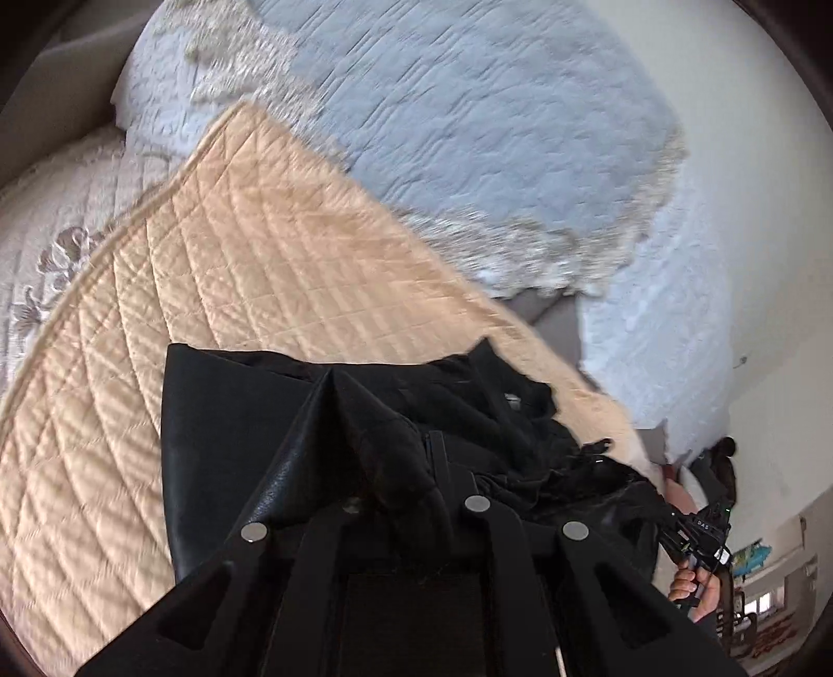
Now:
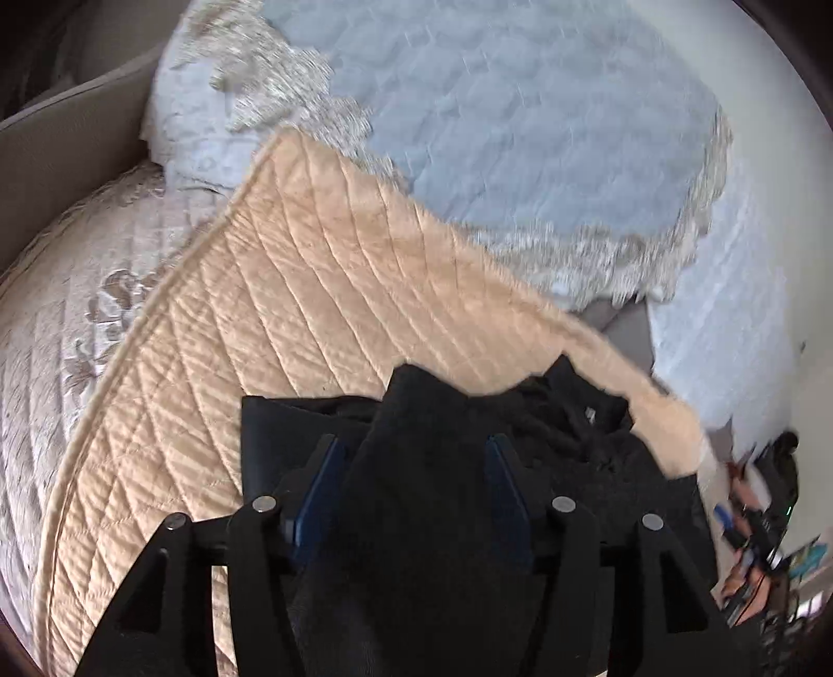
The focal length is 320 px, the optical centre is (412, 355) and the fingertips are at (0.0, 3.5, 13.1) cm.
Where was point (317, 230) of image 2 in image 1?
[257, 200]
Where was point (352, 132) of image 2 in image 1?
[304, 110]
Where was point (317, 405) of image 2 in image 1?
[238, 357]
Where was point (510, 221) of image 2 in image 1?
[443, 207]
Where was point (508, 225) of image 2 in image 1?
[440, 210]
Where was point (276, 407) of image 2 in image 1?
[200, 355]
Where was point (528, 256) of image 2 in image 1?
[456, 241]
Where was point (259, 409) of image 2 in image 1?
[183, 357]
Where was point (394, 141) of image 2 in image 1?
[342, 123]
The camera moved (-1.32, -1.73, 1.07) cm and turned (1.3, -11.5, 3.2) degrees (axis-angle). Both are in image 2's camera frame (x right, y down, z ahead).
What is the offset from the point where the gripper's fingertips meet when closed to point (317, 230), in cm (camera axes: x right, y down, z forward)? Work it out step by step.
Same point in image 1: (257, 200)
Lens distortion: too large to triangulate
Depth by eye ≈ 24.7 cm
Right of the camera ≈ -8.0 cm
Down from the camera ≈ -10.5 cm
From the fingertips = (right, down, depth) - fingertips = (-8.0, -10.5, 24.7) - (0.0, 3.5, 13.1) = (-8.0, -14.0, 11.6) cm
If I closed now, would that point be between the fingertips? no
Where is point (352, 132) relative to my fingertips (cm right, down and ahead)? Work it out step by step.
Same point in image 1: (304, 110)
Lens distortion: too large to triangulate
Depth by eye ≈ 23.5 cm
Right of the camera ≈ -5.4 cm
Down from the camera ≈ -20.3 cm
From the fingertips = (right, down, depth) - fingertips = (-5.4, -20.3, 23.5) - (0.0, 3.5, 13.1) = (-5.4, -23.8, 10.4) cm
If I closed now, would that point be between the fingertips? no
